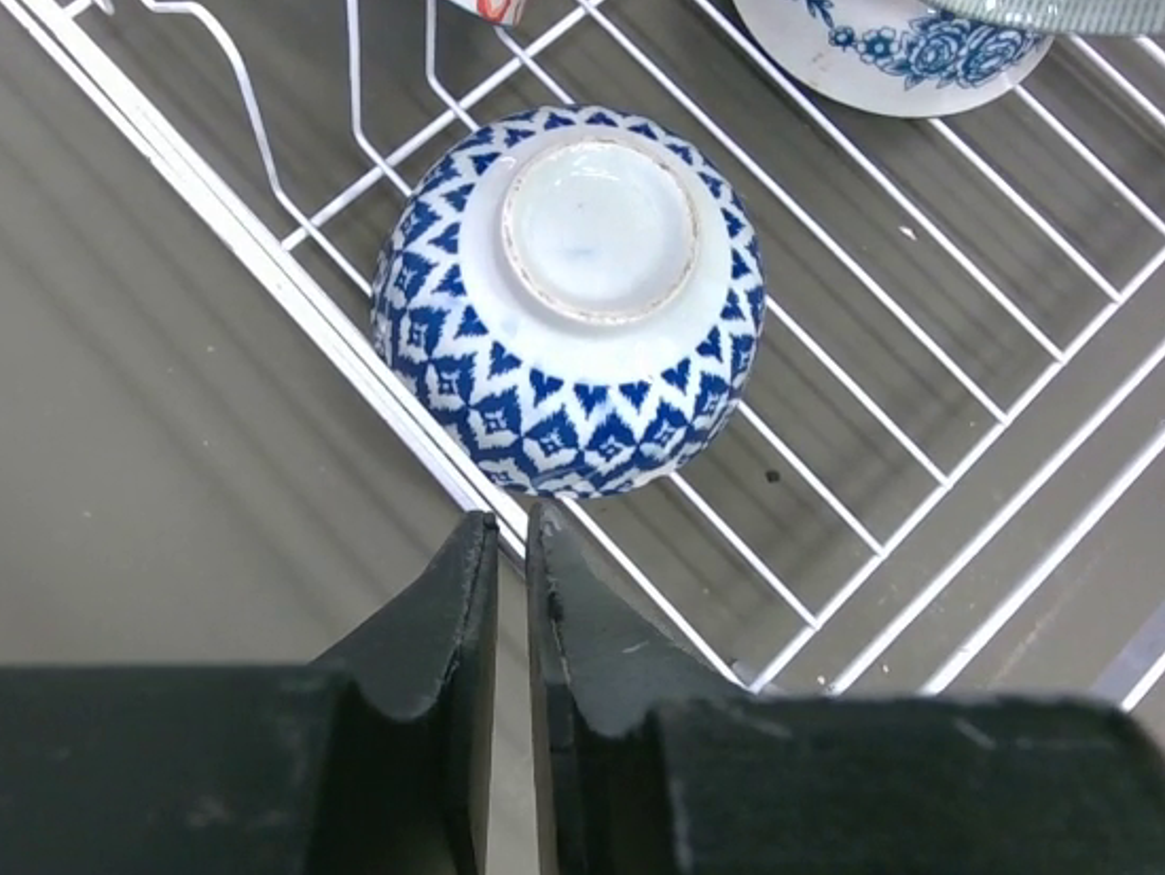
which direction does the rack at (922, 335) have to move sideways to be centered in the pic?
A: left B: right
A: left
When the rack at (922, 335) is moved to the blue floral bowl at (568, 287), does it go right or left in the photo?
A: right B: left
B: left
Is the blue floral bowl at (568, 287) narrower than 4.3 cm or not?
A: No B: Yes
A: No
